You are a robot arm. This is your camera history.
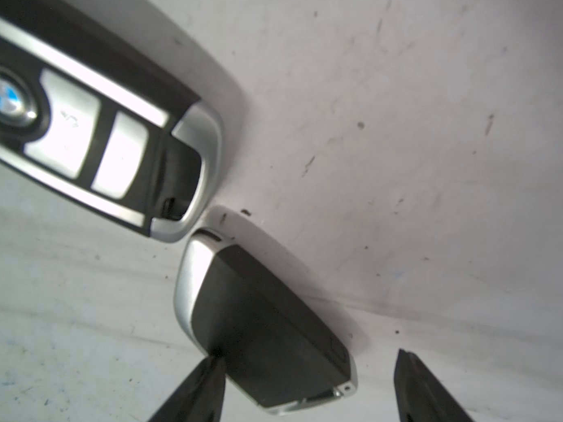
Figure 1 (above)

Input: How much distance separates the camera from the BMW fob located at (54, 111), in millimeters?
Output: 64 mm.
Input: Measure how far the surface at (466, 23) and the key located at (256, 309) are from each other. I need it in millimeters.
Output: 92 mm.
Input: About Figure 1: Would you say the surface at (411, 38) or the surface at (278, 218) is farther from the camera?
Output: The surface at (278, 218).
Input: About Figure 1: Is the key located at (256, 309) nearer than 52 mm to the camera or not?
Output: No.
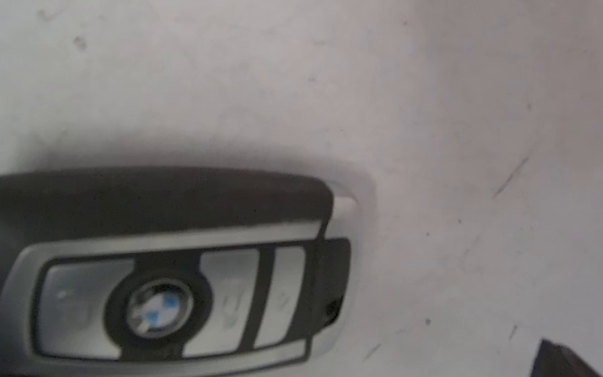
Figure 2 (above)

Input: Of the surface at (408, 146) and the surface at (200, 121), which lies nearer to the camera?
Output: The surface at (200, 121).
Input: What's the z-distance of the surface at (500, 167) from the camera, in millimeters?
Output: 136 mm.
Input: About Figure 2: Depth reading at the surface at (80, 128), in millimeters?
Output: 91 mm.
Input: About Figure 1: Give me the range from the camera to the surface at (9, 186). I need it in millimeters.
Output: 90 mm.
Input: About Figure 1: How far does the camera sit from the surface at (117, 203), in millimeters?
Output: 73 mm.
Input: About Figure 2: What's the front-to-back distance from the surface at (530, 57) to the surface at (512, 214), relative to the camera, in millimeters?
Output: 24 mm.
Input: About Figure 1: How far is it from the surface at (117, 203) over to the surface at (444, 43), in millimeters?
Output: 90 mm.
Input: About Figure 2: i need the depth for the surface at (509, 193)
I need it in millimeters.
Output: 142 mm.
